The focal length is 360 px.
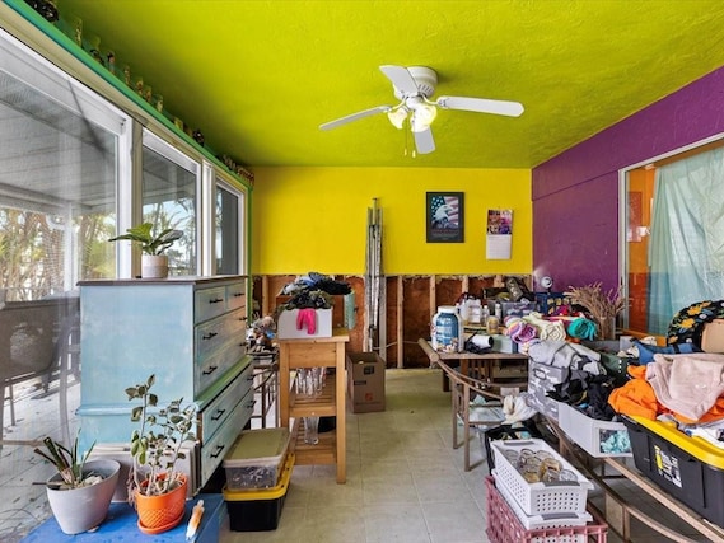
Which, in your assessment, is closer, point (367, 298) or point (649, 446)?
point (649, 446)

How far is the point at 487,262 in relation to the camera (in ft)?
16.1

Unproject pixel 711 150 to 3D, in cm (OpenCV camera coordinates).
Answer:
(247, -85, 250)

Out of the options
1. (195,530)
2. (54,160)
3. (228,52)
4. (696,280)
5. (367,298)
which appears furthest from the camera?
(367,298)

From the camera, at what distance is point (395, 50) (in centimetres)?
210

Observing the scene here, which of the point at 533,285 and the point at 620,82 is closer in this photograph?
the point at 620,82

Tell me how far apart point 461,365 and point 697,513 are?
7.07 feet

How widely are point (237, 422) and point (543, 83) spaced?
9.97ft

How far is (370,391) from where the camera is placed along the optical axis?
345 cm

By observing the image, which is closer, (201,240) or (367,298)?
(201,240)

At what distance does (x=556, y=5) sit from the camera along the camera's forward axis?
1759 mm

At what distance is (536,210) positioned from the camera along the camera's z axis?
480 cm

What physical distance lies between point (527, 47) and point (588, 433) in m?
2.10

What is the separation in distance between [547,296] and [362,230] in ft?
7.75

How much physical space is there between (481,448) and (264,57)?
3.13 metres

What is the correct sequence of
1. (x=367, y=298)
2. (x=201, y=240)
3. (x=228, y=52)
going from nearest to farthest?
1. (x=228, y=52)
2. (x=201, y=240)
3. (x=367, y=298)

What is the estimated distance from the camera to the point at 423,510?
81.5 inches

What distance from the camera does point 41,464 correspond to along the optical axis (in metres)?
1.55

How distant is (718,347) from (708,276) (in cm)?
111

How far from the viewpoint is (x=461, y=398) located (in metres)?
3.10

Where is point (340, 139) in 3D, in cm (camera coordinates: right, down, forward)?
(-22, -135, 367)

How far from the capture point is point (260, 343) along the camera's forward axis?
2.96 m

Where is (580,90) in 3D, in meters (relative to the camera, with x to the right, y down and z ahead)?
(1.63, -1.34, 2.65)
